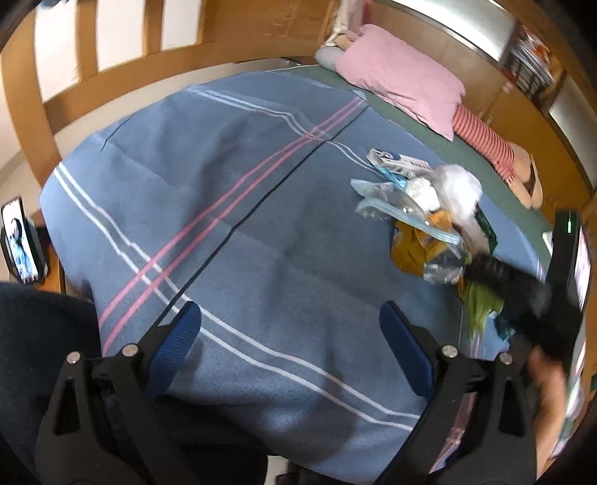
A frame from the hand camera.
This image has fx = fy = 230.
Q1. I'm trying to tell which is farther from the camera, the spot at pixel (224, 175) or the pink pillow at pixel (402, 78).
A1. pink pillow at pixel (402, 78)

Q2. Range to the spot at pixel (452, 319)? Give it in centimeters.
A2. 21.3

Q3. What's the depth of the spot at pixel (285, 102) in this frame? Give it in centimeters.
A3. 39.8

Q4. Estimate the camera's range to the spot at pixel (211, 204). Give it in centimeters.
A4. 22.5

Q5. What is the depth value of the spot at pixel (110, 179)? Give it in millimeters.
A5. 211

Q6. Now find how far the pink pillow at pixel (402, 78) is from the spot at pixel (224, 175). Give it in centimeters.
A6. 76.4

